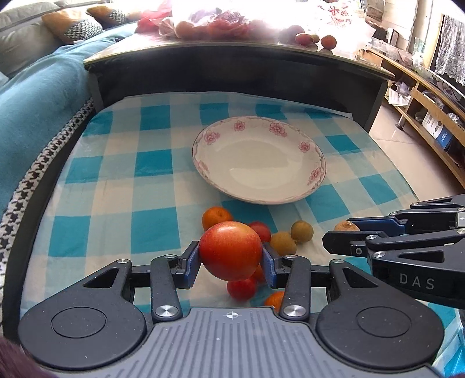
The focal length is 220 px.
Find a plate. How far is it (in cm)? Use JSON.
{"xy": [262, 160], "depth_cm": 31.8}
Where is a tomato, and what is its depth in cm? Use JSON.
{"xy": [243, 290], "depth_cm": 18.4}
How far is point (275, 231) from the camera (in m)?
0.252
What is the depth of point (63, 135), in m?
0.277
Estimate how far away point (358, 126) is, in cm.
41.4
